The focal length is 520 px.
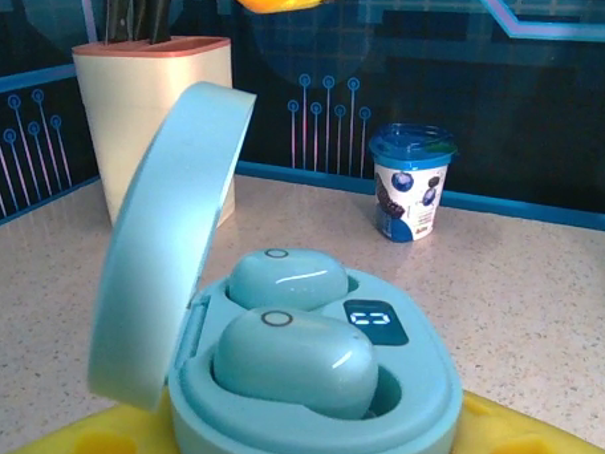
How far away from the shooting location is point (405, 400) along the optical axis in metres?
0.060

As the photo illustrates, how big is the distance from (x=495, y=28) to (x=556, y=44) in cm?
7.2

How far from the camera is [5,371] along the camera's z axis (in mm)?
388

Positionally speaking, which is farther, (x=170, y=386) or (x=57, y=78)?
(x=57, y=78)

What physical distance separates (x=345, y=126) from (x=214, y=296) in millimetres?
682

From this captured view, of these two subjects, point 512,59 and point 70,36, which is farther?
point 70,36

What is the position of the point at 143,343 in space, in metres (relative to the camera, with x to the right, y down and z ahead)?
(-0.018, 0.013, 0.059)

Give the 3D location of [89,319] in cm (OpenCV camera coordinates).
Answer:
(-18.4, 8.0, 44.6)

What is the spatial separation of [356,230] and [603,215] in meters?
0.325

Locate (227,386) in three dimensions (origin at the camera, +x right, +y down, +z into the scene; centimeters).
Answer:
(-0.9, 1.9, 6.2)

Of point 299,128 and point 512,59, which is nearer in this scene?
point 512,59

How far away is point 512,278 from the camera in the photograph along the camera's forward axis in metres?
0.499

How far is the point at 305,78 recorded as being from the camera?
0.738 meters

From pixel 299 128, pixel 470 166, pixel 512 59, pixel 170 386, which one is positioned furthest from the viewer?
pixel 299 128

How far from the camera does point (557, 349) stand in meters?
0.402

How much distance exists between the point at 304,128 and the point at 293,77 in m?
0.074

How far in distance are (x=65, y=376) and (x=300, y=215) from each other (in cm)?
32.6

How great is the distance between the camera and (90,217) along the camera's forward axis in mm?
635

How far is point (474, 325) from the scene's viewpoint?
43.1 cm

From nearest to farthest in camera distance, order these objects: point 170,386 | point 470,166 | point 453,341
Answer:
point 170,386, point 453,341, point 470,166

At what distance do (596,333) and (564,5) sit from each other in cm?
37.8

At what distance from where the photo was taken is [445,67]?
0.656m

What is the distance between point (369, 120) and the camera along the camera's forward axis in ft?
2.378
